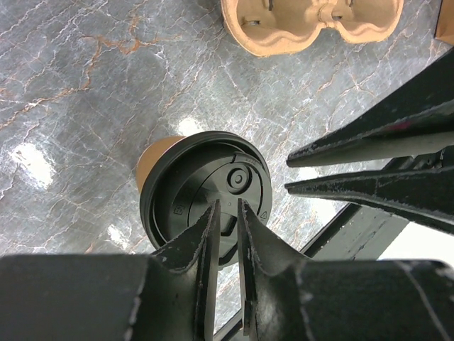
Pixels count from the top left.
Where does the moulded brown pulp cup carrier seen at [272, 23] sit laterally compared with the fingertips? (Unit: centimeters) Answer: 4.2 centimeters right
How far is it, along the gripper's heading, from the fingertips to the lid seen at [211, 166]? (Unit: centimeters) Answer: 1.7 centimeters
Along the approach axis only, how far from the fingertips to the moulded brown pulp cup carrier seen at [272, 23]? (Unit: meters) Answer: 0.199 meters
